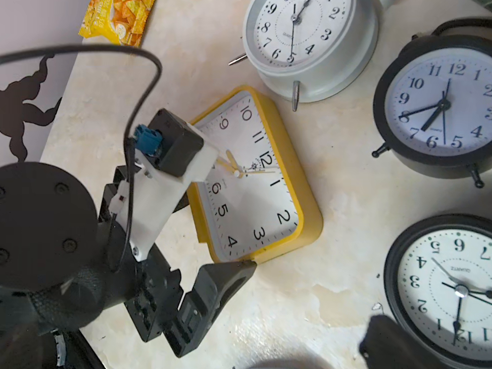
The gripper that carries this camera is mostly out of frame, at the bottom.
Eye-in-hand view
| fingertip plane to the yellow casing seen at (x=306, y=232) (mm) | 157 |
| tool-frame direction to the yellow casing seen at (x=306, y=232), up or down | down |
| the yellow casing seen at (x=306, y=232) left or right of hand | right |
